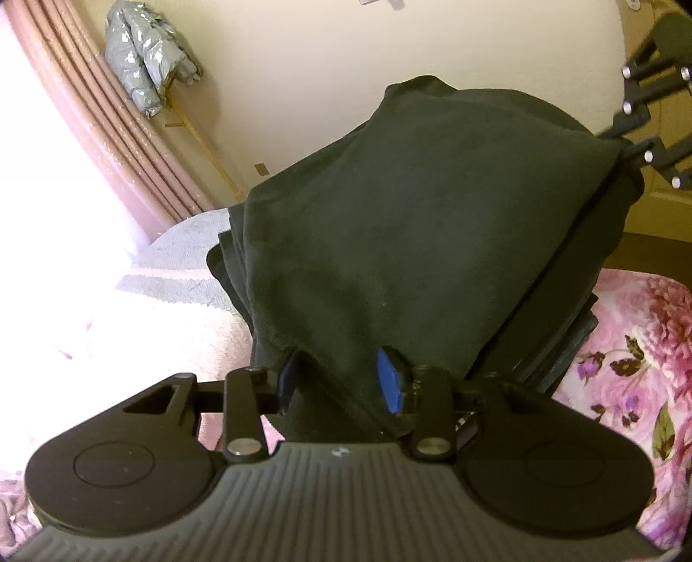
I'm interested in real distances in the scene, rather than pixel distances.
how far the spot at pixel (251,242) from the spot at pixel (200,41)
The Euclidean distance from the spot at pixel (251,242) to the spot at pixel (200,41) measures 1.91 m.
the depth at the spot at pixel (81,213)?
The spot at pixel (81,213) sits 1.15 m from the camera.
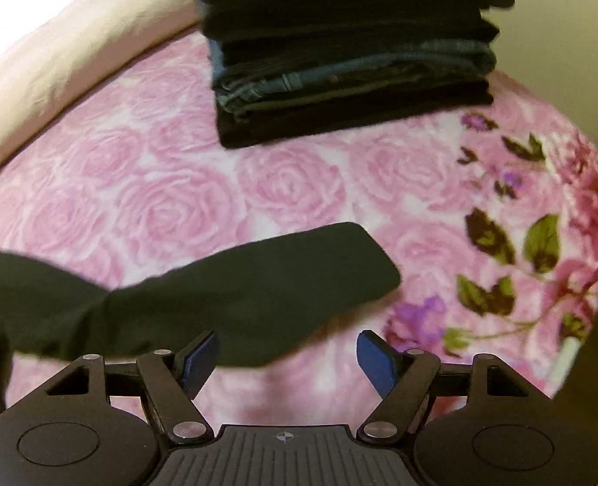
how far the spot at pixel (91,119) from the spot at pixel (237,1)
The Euclidean distance from the spot at pixel (91,119) to the spot at pixel (237,1) measures 0.35 m.
the depth at the spot at pixel (284,241)?
The spot at pixel (284,241) sits 0.28 m from the camera.
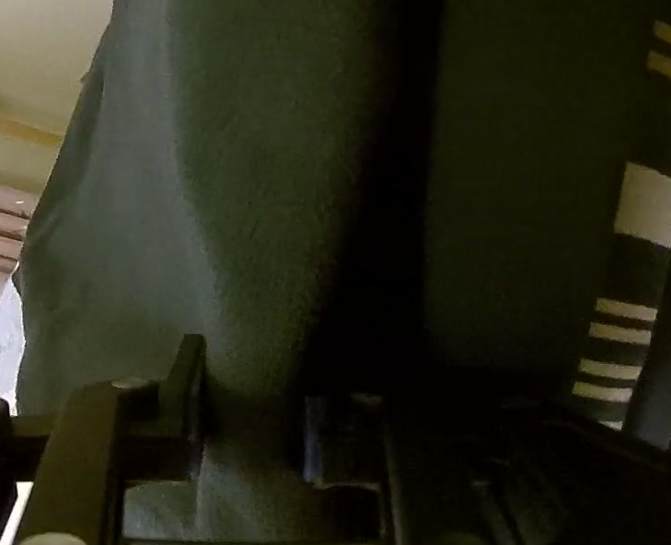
how far the spot at pixel (0,244) from the spot at pixel (0,62)
The Euclidean distance from the spot at pixel (0,244) to the spot at pixel (0,62) measures 0.65 m.
the depth at the spot at pixel (0,244)?
The spot at pixel (0,244) sits 1.72 m from the camera.
